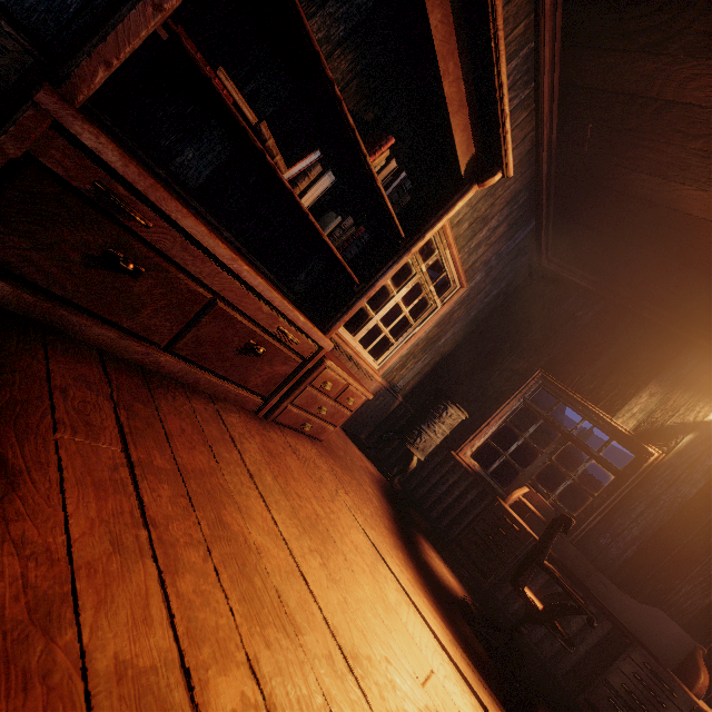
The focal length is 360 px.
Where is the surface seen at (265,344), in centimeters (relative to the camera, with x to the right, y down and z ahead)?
(-61, -8, 238)

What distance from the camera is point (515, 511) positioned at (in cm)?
380

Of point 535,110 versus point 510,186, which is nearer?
point 535,110

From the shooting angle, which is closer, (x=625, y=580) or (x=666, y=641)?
(x=666, y=641)

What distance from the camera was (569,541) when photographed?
12.7 feet

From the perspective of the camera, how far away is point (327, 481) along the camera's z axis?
2818 mm

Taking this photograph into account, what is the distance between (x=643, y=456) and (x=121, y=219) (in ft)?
16.9

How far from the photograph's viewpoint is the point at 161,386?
6.40 feet

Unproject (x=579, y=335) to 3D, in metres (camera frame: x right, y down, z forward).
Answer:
(3.02, -0.28, 4.81)

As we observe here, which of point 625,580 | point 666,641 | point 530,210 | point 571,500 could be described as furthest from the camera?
point 571,500

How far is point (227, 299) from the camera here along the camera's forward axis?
6.64 ft

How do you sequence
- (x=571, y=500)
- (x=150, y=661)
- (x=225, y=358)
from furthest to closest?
(x=571, y=500)
(x=225, y=358)
(x=150, y=661)

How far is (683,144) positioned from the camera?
2887mm

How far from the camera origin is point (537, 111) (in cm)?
343

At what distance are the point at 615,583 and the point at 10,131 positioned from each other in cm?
552

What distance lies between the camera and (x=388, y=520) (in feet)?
10.7

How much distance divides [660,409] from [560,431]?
1.07 meters

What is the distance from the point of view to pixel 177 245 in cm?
170

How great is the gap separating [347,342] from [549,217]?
3.21 m

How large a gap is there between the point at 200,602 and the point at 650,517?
459 centimetres

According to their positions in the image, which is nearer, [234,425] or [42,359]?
[42,359]

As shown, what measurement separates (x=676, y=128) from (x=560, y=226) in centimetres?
188

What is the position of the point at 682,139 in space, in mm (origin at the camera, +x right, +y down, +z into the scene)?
(2632, -1744, 2869)
